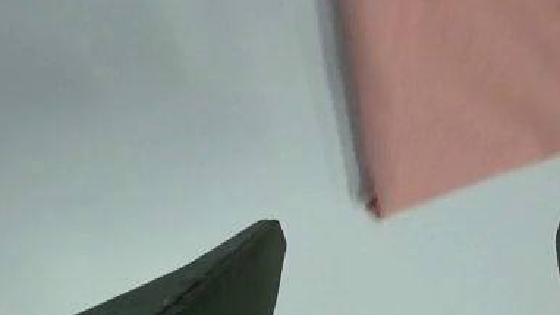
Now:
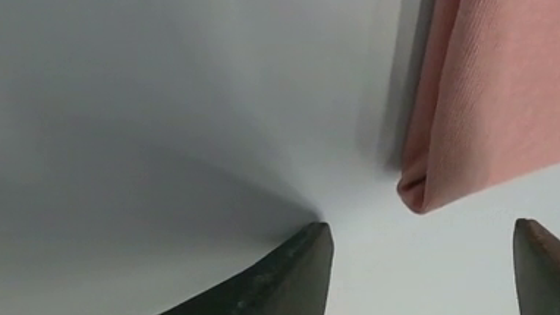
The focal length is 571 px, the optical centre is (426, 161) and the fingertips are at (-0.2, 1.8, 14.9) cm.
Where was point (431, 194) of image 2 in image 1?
[384, 206]
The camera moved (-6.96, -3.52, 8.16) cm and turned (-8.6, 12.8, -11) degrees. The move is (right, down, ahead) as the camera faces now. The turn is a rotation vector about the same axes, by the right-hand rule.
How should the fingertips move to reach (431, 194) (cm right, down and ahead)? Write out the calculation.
In image 1: (384, 206)
Lens distortion: small
Without the rotation = (384, 206) rotated by (8.6, -12.8, 11) degrees = (252, 98)
Parallax in x = 252 - 431 = -179 px
Pixels from centre = 252 - 426 = -174 px
Depth = (focal length * move right - pixels from centre * move ahead) / parallax = (571 * (-6.96) - (-174) * 8.16) / (-179) = (-3974.16 - (-1419.84)) / (-179) = -2554.32 / (-179) = 14.3 cm
Right of the camera = (x - centre x) * depth / focal length = (431 - 426) * 14.3 / 571 = 0.1 cm
Down from the camera = (y - centre y) * depth / focal length = (194 - 161) * 14.3 / 571 = 0.8 cm
Offset = (right, down, depth) - fingertips = (0.1, 0.8, 14.3) - (-0.2, 1.8, 14.9) = (0.3, -1.0, -0.6) cm
Is that point where the fingertips would close? maybe
